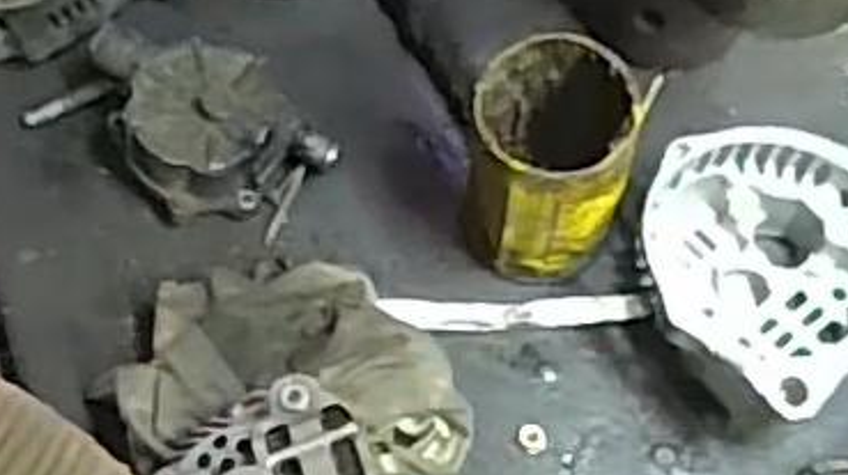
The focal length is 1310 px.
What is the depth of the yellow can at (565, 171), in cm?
64.3
